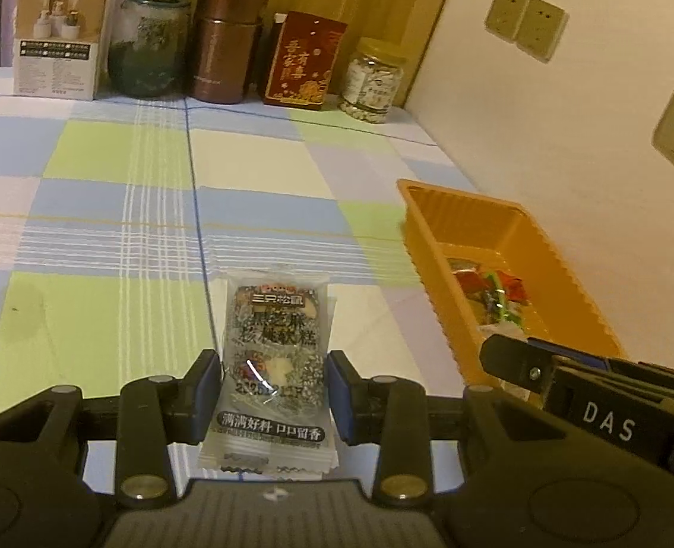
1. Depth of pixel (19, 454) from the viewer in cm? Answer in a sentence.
The camera is separated from pixel (19, 454) by 5.6 cm.
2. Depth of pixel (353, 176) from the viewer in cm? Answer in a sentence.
In camera coordinates, pixel (353, 176) has a depth of 61.4 cm.
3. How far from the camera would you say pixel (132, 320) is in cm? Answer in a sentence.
From the viewpoint of this photo, pixel (132, 320) is 32.6 cm away.
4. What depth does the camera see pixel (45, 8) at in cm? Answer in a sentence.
The camera depth at pixel (45, 8) is 42.3 cm.
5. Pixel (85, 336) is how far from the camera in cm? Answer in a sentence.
From where the picture was taken, pixel (85, 336) is about 29.8 cm away.
